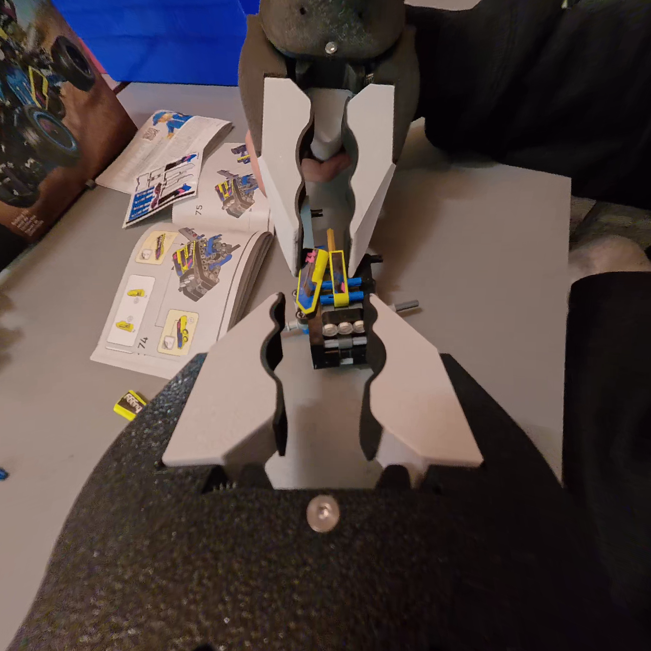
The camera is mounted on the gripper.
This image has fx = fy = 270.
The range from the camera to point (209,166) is 27.6 cm.
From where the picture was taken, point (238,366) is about 8.9 cm away.
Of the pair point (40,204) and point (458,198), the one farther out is point (40,204).
